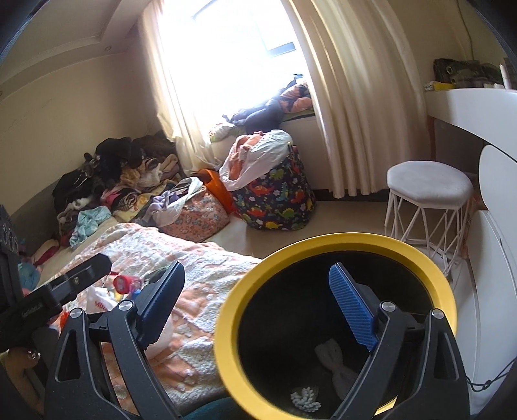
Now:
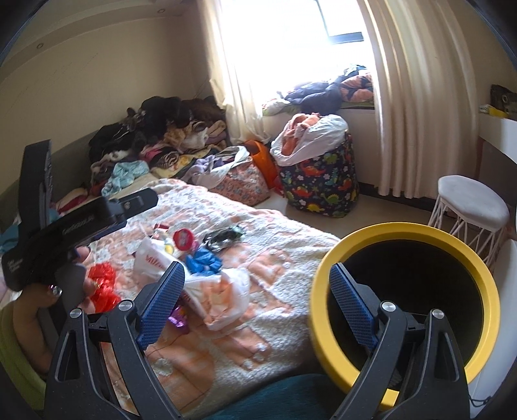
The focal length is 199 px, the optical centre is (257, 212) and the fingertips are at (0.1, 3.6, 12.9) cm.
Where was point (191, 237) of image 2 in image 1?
[127, 282]
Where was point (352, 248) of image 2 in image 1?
[268, 272]
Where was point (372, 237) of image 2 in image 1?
[293, 256]
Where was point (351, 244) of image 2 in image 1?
[266, 268]
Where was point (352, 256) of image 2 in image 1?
[270, 279]
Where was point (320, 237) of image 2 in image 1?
[244, 264]
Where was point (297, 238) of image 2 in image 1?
[220, 270]
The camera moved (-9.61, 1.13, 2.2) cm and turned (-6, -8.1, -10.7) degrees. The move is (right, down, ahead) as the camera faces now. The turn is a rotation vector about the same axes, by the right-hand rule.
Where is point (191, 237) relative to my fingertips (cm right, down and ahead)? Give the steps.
Same point in image 1: (127, 282)
Lens distortion: too large to triangulate
Depth: about 28.0 cm
Right of the camera: about -9.7 cm
Down from the camera: about 3.7 cm
Offset = (right, down, depth) - fingertips = (-9.7, 3.7, 28.0) - (0.1, 3.6, 12.9) = (-9.8, 0.1, 15.1) cm
Is that point where the fingertips would close? no
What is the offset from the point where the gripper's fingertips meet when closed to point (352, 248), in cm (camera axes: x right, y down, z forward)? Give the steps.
Same point in image 1: (268, 272)
Lens distortion: too large to triangulate
Depth: about 25.2 cm
Right of the camera: about 13.3 cm
Down from the camera: about 5.1 cm
Offset = (right, down, depth) - fingertips = (13.3, 5.1, 25.2) - (0.1, 3.6, 12.9) = (13.2, 1.5, 12.3) cm
Is that point where the fingertips would close? no
